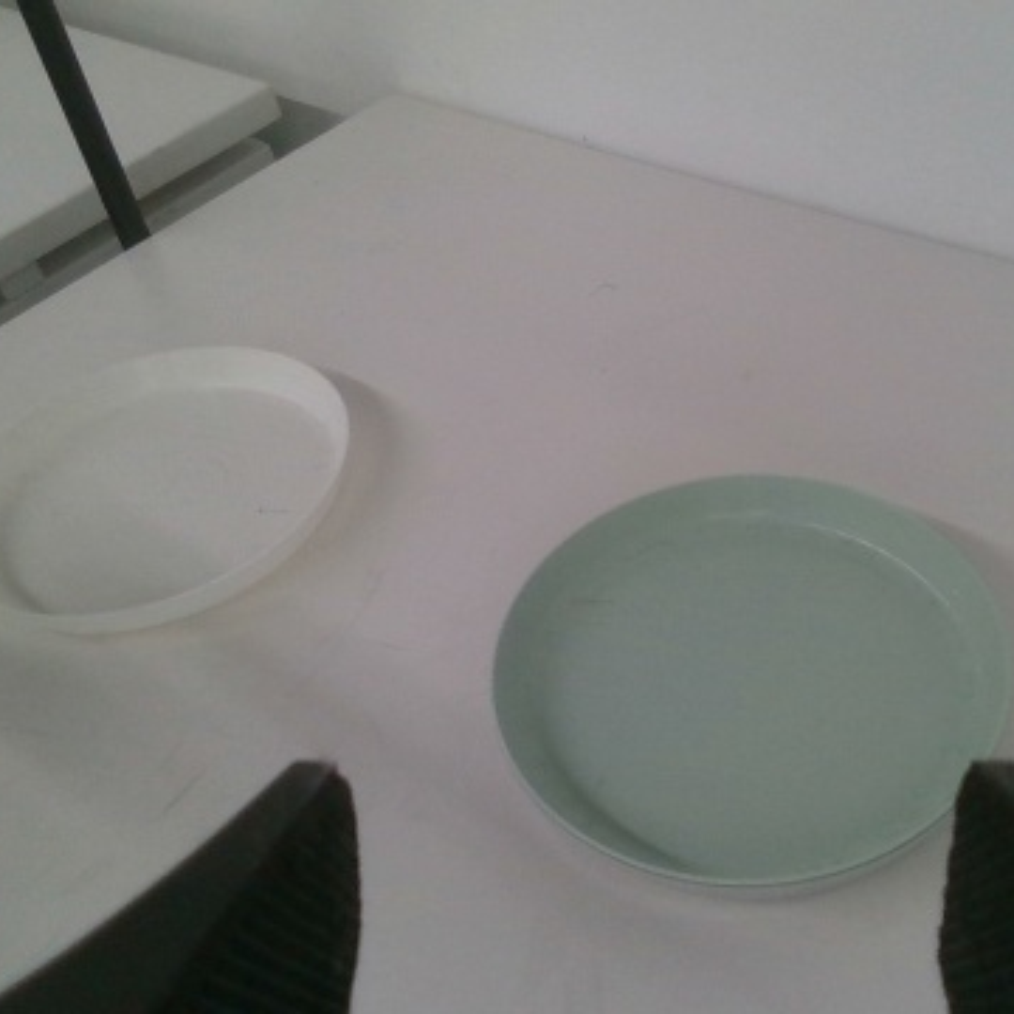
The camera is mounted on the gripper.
1. The green bowl located at (753, 677) width? Roughly is fine.
roughly 18 centimeters
2. Between the green bowl located at (753, 677) and the white bowl located at (153, 485), which is at greater depth?
The white bowl is further away.
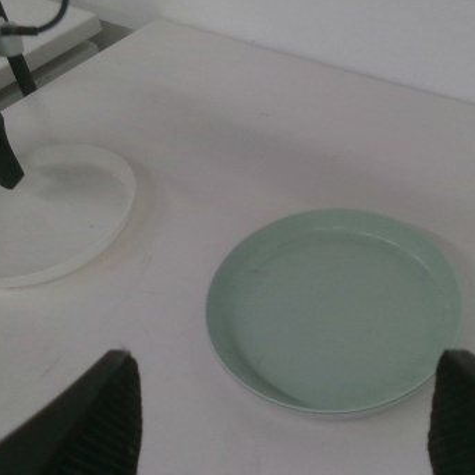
3. Between the white bowl located at (38, 213) and the green bowl located at (332, 305), which is at greater depth?
The white bowl is further away.
